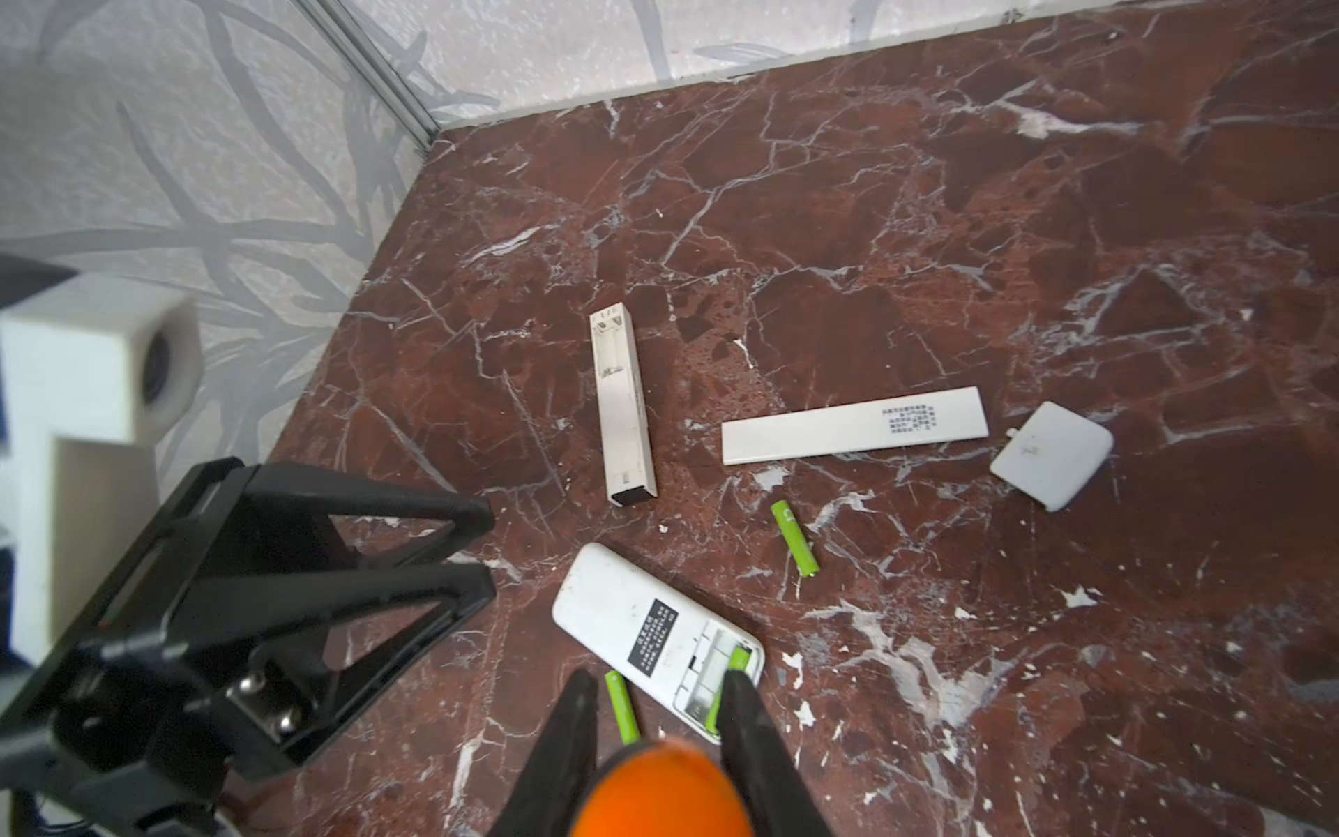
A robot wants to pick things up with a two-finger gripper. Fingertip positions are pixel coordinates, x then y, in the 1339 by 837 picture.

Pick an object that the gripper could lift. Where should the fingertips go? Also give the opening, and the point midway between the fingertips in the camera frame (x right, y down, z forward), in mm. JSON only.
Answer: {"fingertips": [[596, 413], [658, 391]], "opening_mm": 52, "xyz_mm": [-20, -14, 362]}

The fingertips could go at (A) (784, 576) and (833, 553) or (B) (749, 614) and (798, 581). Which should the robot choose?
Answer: A

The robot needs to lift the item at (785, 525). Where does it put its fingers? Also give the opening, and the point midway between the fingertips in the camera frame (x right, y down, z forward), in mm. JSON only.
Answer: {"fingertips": [[770, 552], [822, 526]], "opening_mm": 34, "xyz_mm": [86, 66, 283]}

